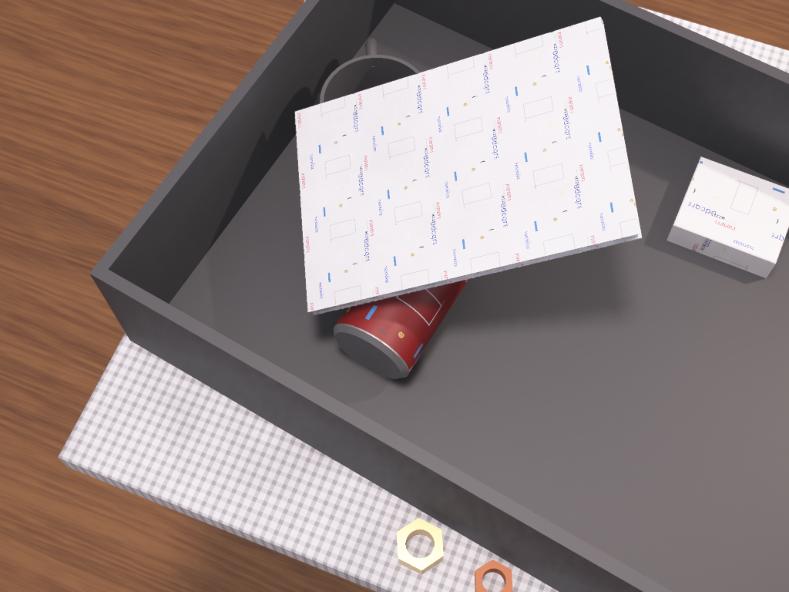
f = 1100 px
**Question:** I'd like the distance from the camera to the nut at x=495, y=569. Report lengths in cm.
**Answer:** approximately 78.1 cm

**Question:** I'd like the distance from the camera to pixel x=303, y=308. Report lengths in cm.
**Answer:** approximately 87.9 cm

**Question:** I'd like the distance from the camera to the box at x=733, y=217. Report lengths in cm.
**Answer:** approximately 87.5 cm

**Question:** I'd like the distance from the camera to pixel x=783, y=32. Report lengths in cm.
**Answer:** approximately 191.8 cm

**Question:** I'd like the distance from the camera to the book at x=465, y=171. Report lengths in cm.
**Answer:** approximately 78.4 cm

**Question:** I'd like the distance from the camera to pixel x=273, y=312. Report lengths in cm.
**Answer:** approximately 87.8 cm

